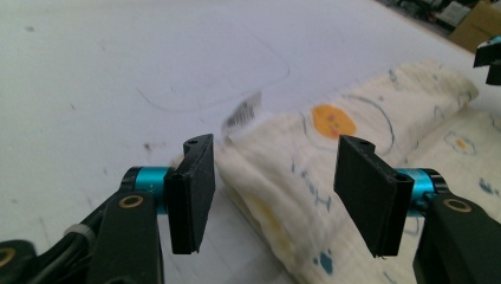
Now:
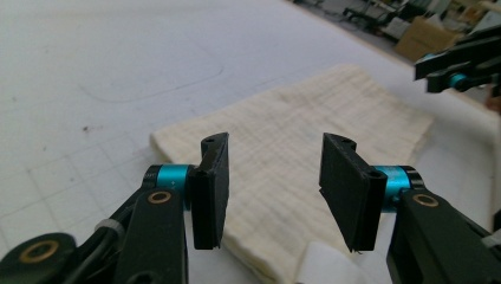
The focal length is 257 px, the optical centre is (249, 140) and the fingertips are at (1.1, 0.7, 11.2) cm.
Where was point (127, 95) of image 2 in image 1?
[188, 102]
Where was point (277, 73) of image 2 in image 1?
[348, 76]
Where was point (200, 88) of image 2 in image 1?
[267, 94]
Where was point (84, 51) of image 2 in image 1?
[141, 48]
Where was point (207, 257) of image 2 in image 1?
out of view
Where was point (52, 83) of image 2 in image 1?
[110, 87]
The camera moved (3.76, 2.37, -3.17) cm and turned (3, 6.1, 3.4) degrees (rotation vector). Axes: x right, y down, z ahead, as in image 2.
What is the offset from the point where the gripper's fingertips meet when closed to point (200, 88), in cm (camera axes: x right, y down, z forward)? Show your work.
In image 1: (267, 94)
Lens distortion: small
Corrected for the turn = (267, 94) rotated by (-3, -6.1, -3.4) degrees = (237, 108)
Disparity in x = 237 - 200 = 37 px
Pixels from centre = 237 - 249 = -12 px
Depth = (focal length * move right - pixels from centre * move ahead) / disparity = (257 * 3.76 - (-12) * (-3.17)) / 37 = (966.32 - 38.04) / 37 = 928.28 / 37 = 25.1 cm
Right of the camera = (x - centre x) * depth / focal length = (200 - 249) * 25.1 / 257 = -4.8 cm
Down from the camera = (y - centre y) * depth / focal length = (88 - 140) * 25.1 / 257 = -5.1 cm
Offset = (right, down, depth) - fingertips = (-4.8, -5.1, 25.1) - (1.1, 0.7, 11.2) = (-5.9, -5.8, 13.9) cm
Between the fingers? no
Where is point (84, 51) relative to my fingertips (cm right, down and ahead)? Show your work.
In image 1: (141, 48)
Lens distortion: small
Corrected for the turn = (141, 48) rotated by (-3, -6.1, -3.4) degrees = (104, 66)
Disparity in x = 104 - 84 = 20 px
Pixels from centre = 104 - 249 = -145 px
Depth = (focal length * move right - pixels from centre * move ahead) / disparity = (257 * 3.76 - (-145) * (-3.17)) / 20 = (966.32 - 459.65) / 20 = 506.67 / 20 = 25.3 cm
Right of the camera: about -16.5 cm
Down from the camera: about -8.9 cm
Offset = (right, down, depth) - fingertips = (-16.5, -8.9, 25.3) - (1.1, 0.7, 11.2) = (-17.6, -9.6, 14.1) cm
Between the fingers? no
